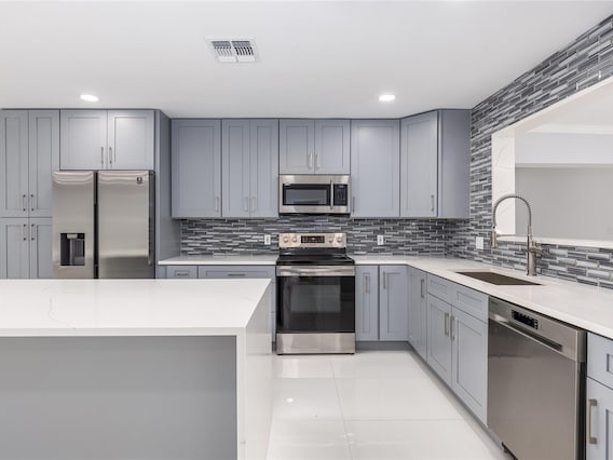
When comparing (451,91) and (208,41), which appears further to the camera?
(451,91)

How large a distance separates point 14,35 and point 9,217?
199 cm

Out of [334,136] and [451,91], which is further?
[334,136]

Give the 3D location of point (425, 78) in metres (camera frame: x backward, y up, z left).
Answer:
(-2.71, 1.11, -0.87)

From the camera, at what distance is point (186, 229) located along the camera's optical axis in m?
4.06

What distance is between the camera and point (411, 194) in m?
3.69

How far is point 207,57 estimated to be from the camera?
2.33 meters

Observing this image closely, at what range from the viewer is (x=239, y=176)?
3.73 meters

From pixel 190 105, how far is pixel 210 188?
32.2 inches

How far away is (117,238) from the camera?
128 inches

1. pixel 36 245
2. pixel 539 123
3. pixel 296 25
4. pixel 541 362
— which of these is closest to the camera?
pixel 541 362

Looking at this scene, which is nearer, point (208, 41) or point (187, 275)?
point (208, 41)

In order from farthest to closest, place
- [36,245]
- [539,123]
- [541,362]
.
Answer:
1. [36,245]
2. [539,123]
3. [541,362]

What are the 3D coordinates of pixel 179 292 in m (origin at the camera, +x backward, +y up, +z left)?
(-1.77, -0.30, 0.61)

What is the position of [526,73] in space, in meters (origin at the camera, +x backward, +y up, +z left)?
(-2.59, 1.08, -1.52)

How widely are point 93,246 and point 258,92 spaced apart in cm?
197

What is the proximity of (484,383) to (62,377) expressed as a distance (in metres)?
2.09

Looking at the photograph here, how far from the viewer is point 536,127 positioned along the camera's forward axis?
2640 mm

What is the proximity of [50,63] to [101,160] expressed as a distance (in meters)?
1.10

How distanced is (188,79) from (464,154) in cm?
252

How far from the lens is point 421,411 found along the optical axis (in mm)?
2406

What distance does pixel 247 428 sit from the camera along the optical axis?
4.18 feet

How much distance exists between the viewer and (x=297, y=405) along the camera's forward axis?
2.46 m
